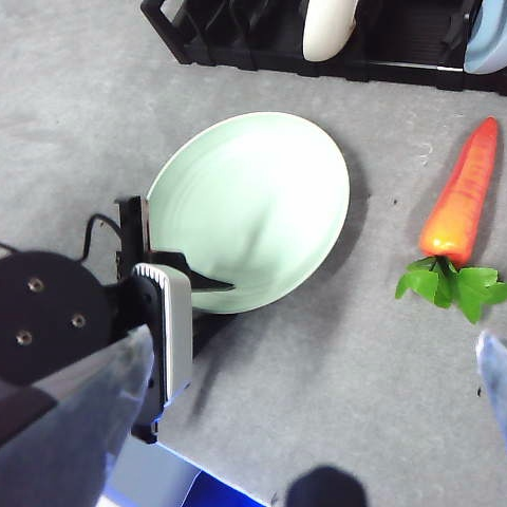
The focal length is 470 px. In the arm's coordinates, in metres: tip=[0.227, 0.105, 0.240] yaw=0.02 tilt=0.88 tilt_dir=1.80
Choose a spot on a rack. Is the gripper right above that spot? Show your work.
Rack: pixel (395, 49)
Going straight down, the gripper lands at: (398, 441)
Gap right in the image ≈ 0.025 m
Gap up in the image ≈ 0.353 m
Image right, in the arm's axes = (cos(yaw), sin(yaw)) = (cos(0.02), sin(0.02)) = (1.000, 0.020)
Image up, in the arm's axes = (-sin(yaw), cos(yaw)) = (-0.020, 1.000)
Move = gap right × image right + gap up × image up = 0.025 × (1.000, 0.020) + 0.353 × (-0.020, 1.000) = (0.018, 0.353) m
Goal = tip + move = (0.227, 0.105) + (0.018, 0.353) = (0.245, 0.458) m
Length of the move = √(0.018² + 0.353²) = 0.353 m
Lined up (within 0.02 m)? 0.353 ≥ 0.02, so no
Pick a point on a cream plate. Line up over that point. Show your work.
Cream plate: pixel (252, 201)
Going straight down, the gripper lands at: (398, 441)
Gap right in the image ≈ -0.121 m
Gap up in the image ≈ 0.214 m
Image right, in the arm's axes = (cos(yaw), sin(yaw)) = (cos(0.02), sin(0.02)) = (1.000, 0.020)
Image up, in the arm's axes = (-sin(yaw), cos(yaw)) = (-0.020, 1.000)
Move = gap right × image right + gap up × image up = -0.121 × (1.000, 0.020) + 0.214 × (-0.020, 1.000) = (-0.125, 0.212) m
Goal = tip + move = (0.227, 0.105) + (-0.125, 0.212) = (0.102, 0.317) m
Length of the move = √((-0.125)² + 0.212²) = 0.246 m
Already lined up (within 0.02 m)? 0.246 ≥ 0.02, so no
